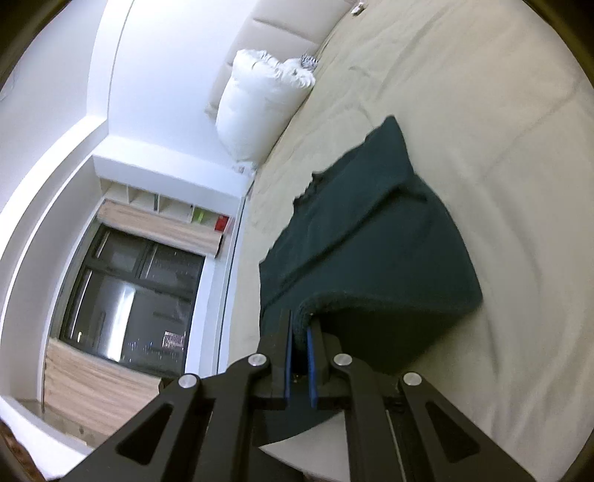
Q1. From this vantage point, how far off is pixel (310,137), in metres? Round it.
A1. About 0.6 m.

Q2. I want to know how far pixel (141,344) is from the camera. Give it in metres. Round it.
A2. About 1.9 m.

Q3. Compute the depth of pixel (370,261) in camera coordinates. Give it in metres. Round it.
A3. About 0.2 m.

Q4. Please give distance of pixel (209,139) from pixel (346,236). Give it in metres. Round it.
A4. About 2.1 m.

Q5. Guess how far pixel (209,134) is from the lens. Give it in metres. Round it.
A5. About 1.8 m.

